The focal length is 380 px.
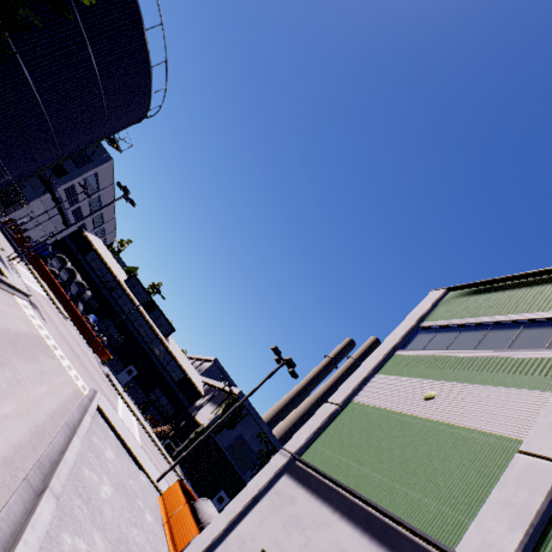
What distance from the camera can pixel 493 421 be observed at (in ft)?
33.4

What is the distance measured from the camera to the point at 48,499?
6.86 metres

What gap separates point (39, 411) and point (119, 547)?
166 inches

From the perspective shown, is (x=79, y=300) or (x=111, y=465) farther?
(x=79, y=300)

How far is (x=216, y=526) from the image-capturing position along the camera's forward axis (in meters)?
13.3

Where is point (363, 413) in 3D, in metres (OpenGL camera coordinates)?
(2.90, -4.66, -14.11)

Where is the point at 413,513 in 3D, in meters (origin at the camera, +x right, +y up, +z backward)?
(2.96, -5.19, -9.36)

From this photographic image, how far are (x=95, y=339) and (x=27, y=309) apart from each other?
81.4 ft

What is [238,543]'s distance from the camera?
12254 mm

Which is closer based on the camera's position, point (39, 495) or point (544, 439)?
point (39, 495)

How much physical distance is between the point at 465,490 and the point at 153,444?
3521 centimetres

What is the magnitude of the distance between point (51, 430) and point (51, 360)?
7.76 metres

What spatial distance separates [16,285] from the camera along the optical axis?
20.1m

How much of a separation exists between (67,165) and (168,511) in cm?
4237

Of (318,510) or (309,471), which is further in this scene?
(309,471)

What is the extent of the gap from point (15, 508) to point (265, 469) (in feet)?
31.8

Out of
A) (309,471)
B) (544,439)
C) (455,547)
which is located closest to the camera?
(455,547)

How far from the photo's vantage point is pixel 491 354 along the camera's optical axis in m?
12.5

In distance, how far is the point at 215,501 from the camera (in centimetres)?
4553

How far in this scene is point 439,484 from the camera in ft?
31.5

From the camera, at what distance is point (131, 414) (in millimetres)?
37694

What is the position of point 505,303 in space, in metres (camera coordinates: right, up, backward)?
(7.97, -0.84, -14.49)

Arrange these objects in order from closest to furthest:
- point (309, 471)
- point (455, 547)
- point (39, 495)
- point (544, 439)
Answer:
1. point (39, 495)
2. point (455, 547)
3. point (544, 439)
4. point (309, 471)
